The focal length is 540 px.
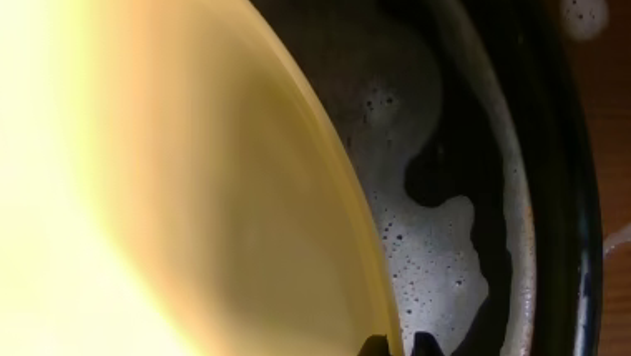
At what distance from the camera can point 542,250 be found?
0.528 feet

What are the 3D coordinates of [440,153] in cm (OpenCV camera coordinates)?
(3.9, -0.7, 16.4)

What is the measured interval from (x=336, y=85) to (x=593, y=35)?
0.277 feet

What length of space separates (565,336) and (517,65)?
8.5cm

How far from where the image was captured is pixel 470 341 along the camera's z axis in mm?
169

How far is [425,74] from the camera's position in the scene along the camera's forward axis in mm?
161

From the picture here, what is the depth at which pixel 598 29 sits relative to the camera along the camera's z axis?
16.2cm

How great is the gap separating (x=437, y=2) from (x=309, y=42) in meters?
0.040

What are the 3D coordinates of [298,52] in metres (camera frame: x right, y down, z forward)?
(-0.004, -0.037, 0.162)

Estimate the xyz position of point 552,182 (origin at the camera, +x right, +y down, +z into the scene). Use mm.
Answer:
(72, 1, 156)

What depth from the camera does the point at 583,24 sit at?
0.162 metres

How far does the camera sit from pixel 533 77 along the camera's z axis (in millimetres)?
152

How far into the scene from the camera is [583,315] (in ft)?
0.514

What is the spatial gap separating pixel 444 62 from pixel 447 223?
50 mm

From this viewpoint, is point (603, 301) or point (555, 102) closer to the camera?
point (555, 102)

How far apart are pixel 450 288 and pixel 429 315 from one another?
0.036 ft

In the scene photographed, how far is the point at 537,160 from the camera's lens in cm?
15.7

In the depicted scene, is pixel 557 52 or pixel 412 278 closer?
pixel 557 52

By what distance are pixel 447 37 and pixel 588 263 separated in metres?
0.081

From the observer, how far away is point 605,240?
17.0 cm
